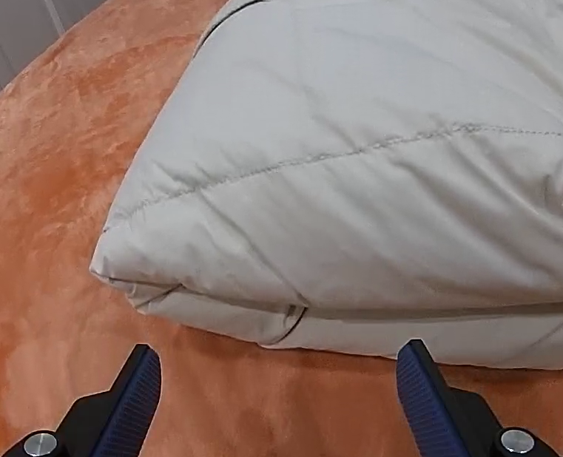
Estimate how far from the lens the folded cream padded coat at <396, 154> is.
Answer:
About 14.1cm.
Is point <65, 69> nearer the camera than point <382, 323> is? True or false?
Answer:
false
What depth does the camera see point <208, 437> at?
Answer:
Roughly 18.3cm.
